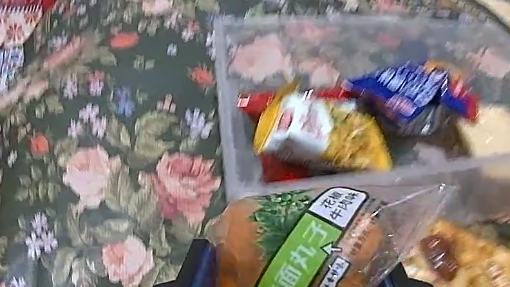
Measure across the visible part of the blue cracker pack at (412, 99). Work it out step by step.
True size ~ 5.9 cm
Endpoints: (401, 63), (423, 135)
Size in pixels = sqrt((423 - 401)**2 + (135 - 63)**2) = 75 px
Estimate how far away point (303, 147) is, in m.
0.215
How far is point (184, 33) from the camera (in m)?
0.357
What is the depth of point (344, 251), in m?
0.094
